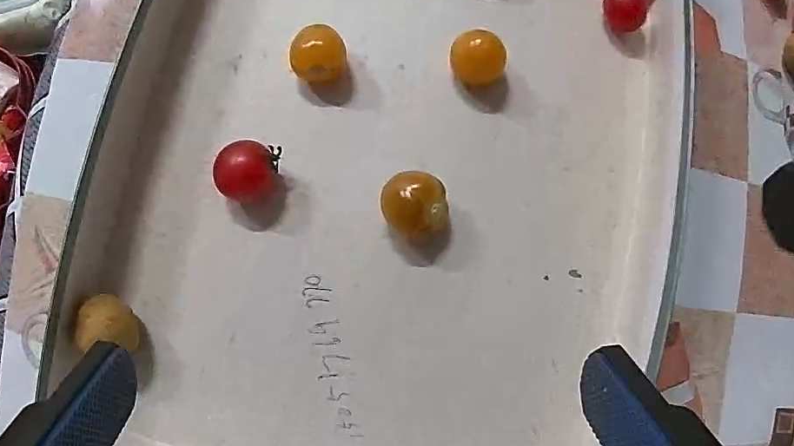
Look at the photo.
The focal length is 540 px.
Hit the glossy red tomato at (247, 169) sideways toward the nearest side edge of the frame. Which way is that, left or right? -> left
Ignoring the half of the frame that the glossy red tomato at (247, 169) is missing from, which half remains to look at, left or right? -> left
